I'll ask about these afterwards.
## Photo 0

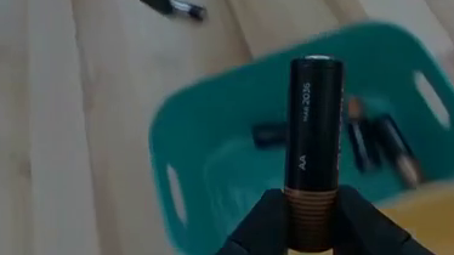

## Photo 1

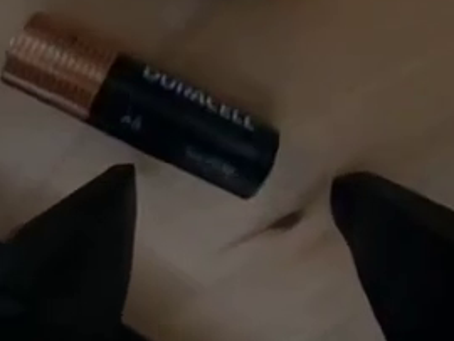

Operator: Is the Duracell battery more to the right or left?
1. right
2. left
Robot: 2. left
